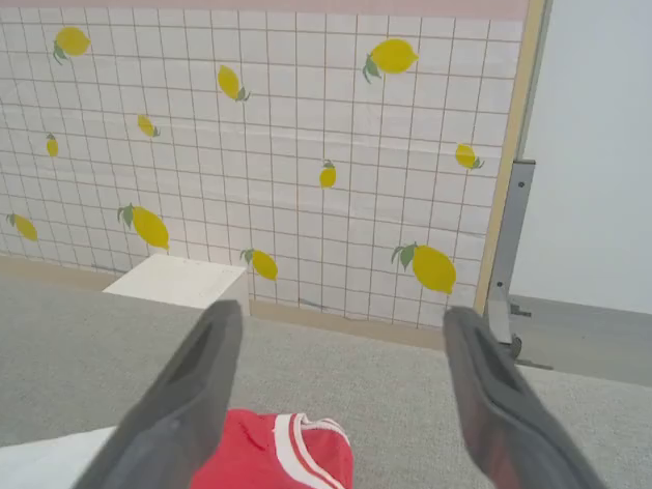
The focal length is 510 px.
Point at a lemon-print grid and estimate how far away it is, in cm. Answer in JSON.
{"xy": [220, 175], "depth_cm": 97.4}
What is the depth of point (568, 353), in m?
1.064
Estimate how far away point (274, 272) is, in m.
1.041
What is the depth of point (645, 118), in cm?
90.7
